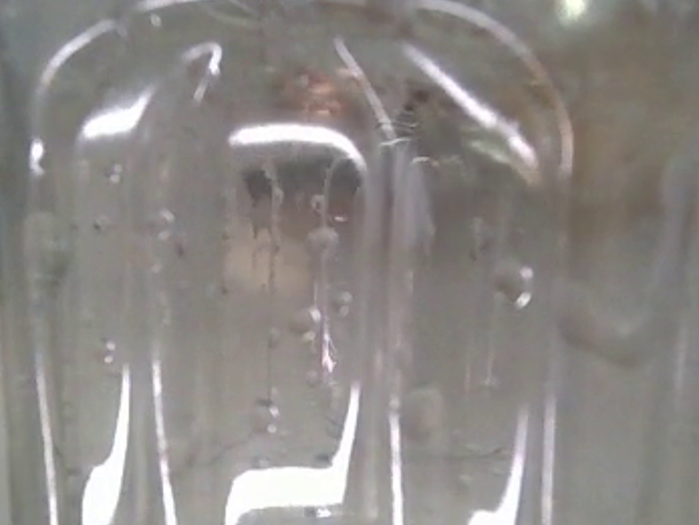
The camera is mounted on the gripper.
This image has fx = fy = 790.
> is point column 673, row 334 closer than 8.3 centimetres to the camera
Reply YES or NO.
NO.
> Tell me the distance from the viewpoint to point column 693, row 507.
17.5 centimetres.
> how much deeper in the frame is point column 1, row 113 than point column 643, row 320
14.9 centimetres.
> Depth to point column 589, row 391, please.
17.6 centimetres.
